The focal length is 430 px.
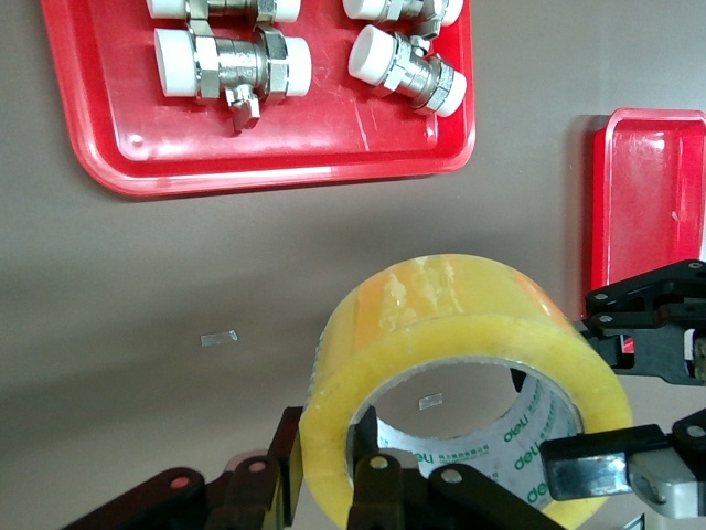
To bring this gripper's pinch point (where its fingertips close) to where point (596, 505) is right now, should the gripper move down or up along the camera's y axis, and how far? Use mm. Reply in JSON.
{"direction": "down", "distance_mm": 20}

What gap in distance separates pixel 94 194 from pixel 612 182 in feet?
1.970

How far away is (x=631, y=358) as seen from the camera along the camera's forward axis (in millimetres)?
243

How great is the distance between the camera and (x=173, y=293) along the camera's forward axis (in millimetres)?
326

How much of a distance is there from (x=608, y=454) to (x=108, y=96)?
34.2cm

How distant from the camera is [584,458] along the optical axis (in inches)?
5.47

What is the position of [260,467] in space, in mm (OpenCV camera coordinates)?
(-26, 54, 117)

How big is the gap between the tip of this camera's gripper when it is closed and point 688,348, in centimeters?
20.2

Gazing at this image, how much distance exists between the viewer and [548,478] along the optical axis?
144 mm

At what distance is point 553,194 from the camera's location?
1.720 ft

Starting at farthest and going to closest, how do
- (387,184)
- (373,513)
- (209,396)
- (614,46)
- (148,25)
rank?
(614,46) → (387,184) → (209,396) → (148,25) → (373,513)

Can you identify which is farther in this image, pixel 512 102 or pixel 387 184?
pixel 512 102

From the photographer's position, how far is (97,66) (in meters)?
0.278

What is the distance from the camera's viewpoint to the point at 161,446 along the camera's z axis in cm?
33.7

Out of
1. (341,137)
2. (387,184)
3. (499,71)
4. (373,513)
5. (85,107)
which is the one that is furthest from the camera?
(499,71)

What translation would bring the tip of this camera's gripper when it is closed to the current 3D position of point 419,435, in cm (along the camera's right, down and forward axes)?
(8.0, 12.1, 30.6)

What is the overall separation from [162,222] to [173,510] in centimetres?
25.4

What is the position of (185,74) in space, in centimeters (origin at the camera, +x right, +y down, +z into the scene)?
(-11.0, -12.6, 27.4)

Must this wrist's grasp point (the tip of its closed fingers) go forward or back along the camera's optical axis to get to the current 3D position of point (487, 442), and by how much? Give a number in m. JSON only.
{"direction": "forward", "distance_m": 0.026}

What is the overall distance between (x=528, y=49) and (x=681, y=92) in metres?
0.334

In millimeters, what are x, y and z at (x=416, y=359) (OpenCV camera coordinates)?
(17, 26, 124)

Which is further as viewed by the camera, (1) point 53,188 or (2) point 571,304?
(2) point 571,304

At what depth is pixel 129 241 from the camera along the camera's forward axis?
1.007ft

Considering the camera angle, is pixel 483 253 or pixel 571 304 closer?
pixel 483 253

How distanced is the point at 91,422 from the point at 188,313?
103mm

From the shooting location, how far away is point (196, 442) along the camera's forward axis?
350 mm

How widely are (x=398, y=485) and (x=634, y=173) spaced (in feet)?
2.124
